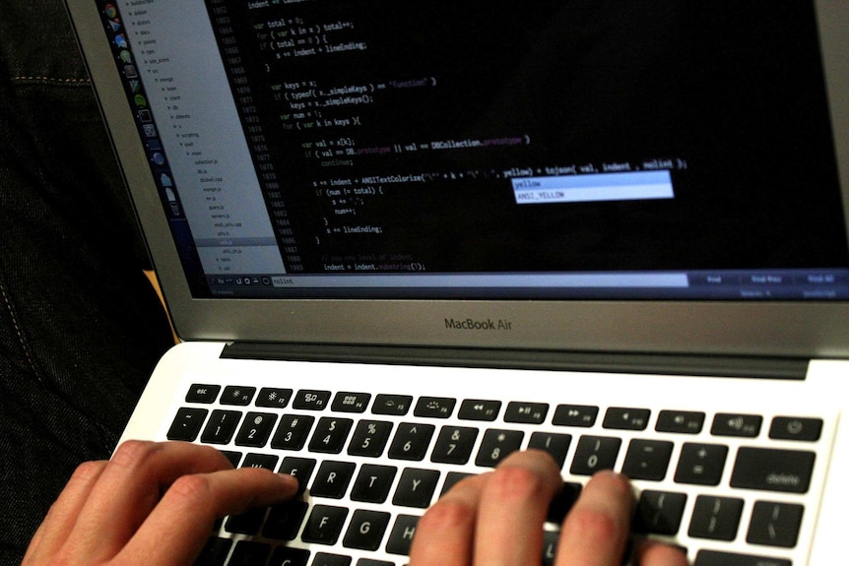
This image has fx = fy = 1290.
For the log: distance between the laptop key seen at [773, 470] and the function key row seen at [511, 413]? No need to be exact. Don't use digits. eleven centimetres
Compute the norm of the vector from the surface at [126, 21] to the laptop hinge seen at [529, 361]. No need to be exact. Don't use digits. twenty-two centimetres
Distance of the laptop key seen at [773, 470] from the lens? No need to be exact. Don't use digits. forty-five centimetres
